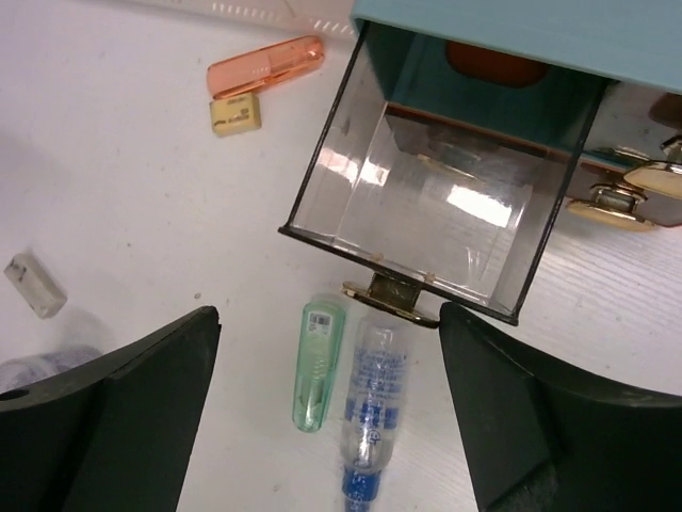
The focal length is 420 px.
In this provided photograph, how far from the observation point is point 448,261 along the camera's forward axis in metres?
0.26

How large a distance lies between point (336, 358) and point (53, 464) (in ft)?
0.70

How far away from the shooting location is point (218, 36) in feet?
1.01

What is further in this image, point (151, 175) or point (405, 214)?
point (151, 175)

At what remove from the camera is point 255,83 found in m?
0.29

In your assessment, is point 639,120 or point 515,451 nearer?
point 515,451

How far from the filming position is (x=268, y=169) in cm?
29.4

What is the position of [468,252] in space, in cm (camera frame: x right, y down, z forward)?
(7.7, -0.4, 26.0)

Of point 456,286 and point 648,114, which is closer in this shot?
point 648,114

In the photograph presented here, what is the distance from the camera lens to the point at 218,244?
0.30m

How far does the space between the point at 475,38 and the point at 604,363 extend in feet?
0.67

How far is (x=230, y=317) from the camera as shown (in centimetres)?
29.7

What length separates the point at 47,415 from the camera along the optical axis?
6.4cm

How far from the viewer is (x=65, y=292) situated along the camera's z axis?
1.086 ft

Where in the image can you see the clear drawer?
(426, 213)

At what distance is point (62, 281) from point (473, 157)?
0.32 meters

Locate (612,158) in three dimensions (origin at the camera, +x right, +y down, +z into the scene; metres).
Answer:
(0.104, -0.039, 0.161)

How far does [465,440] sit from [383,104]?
142mm
